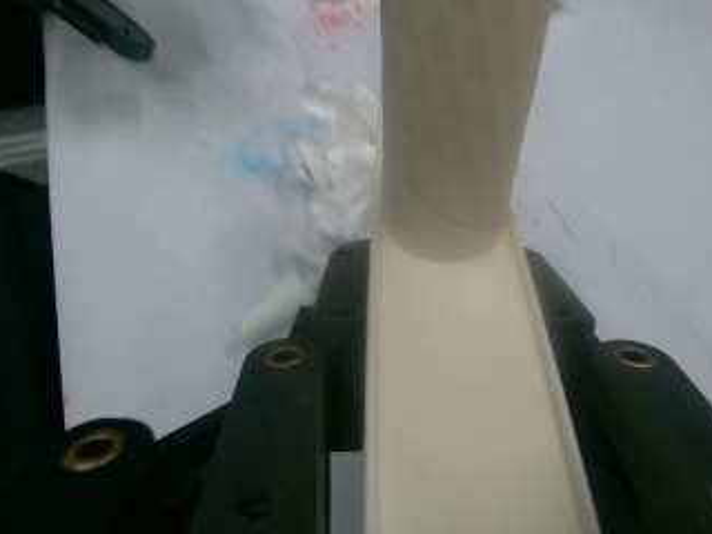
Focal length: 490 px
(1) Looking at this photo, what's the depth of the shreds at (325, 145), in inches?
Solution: 9.5 inches
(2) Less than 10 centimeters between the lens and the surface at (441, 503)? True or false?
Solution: True
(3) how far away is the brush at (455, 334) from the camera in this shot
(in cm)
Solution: 7.9 centimeters
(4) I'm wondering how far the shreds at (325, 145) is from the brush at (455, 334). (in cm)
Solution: 18.0 centimeters
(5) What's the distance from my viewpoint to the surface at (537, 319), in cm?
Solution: 7.8 centimeters
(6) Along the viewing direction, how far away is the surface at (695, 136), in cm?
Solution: 25.9 centimeters
